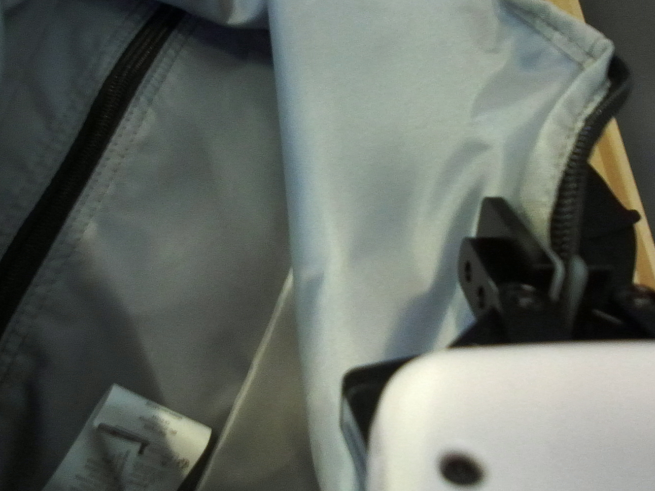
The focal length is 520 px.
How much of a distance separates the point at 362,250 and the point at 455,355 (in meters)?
0.100

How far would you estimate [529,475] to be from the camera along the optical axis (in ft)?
0.211

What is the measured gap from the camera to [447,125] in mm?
190

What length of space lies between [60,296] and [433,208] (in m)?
0.148

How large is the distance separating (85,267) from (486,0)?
7.56 inches

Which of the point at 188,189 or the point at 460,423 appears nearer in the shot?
the point at 460,423

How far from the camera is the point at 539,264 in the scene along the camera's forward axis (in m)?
0.121

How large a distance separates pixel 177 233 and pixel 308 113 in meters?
0.084

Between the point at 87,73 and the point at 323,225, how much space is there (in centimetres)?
12.6

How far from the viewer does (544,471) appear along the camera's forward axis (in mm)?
65

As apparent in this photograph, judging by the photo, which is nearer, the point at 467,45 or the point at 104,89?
the point at 467,45

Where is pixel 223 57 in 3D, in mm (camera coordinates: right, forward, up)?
(-52, 257, 95)

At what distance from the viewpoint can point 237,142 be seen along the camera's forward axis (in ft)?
0.826

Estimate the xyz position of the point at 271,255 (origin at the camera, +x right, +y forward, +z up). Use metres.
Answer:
(-0.027, 0.254, -0.005)

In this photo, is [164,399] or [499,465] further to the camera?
[164,399]

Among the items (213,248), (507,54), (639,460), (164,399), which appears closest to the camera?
(639,460)

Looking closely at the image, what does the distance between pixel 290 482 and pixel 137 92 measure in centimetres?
19.3

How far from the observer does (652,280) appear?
47.4 cm

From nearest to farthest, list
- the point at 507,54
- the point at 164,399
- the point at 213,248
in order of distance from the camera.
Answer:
the point at 507,54 → the point at 164,399 → the point at 213,248

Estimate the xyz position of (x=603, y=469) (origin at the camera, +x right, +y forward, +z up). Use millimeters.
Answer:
(34, 65, -27)

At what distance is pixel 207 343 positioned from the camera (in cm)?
23.3

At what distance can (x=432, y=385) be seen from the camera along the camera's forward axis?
0.076 m

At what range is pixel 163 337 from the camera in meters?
0.223
